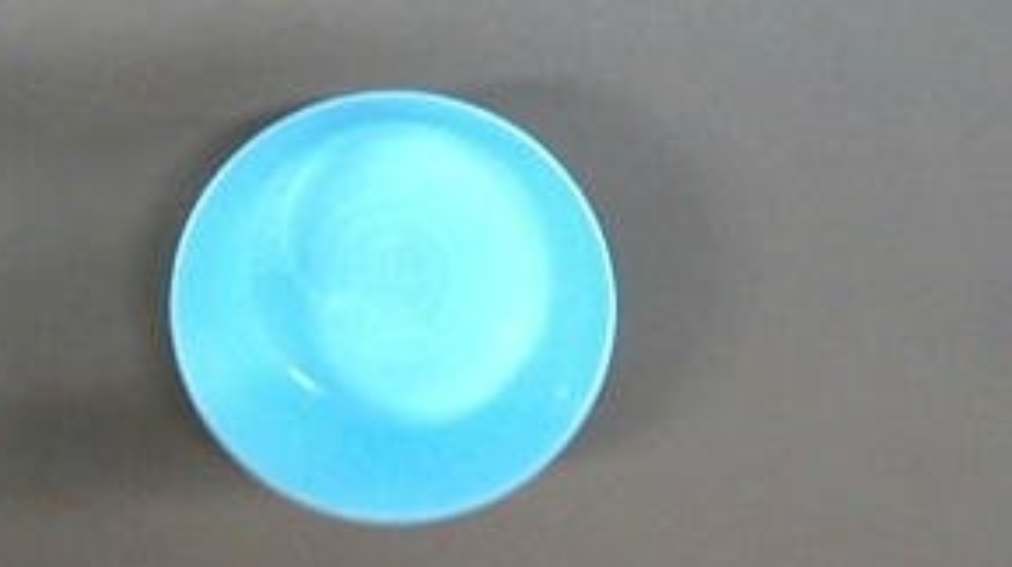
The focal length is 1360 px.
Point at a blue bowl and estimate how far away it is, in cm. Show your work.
Pixel: (393, 288)
Edges: (173, 308), (614, 308)
Size in the image = 614 − 173 = 441 px
True size ≈ 12.5 cm
Depth = focal length × true size ÷ size in the image = 1360 × 12.5 ÷ 441 = 38.5 cm
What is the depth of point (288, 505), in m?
0.42
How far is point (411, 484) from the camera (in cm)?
39.2
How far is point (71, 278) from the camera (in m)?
0.40
